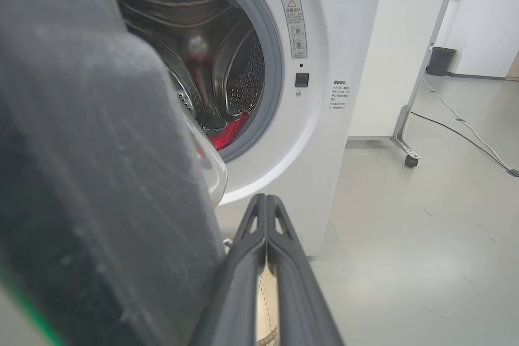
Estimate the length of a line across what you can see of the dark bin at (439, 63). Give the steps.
Real size ≈ 28.0 cm
Edge pixels: (437, 74), (444, 48)
Size in the image = √((444 - 437)² + (74 - 48)²) = 27 px
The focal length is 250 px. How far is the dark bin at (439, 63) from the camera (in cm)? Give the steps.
Distance from the camera = focal length × real size / size in the image = 250 × 28.0 / 27 = 259.3 cm
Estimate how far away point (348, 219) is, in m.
0.80
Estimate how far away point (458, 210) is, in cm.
85.1
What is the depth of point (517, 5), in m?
2.32
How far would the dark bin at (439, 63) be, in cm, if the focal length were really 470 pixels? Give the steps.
Distance from the camera = focal length × real size / size in the image = 470 × 28.0 / 27 = 487.4 cm
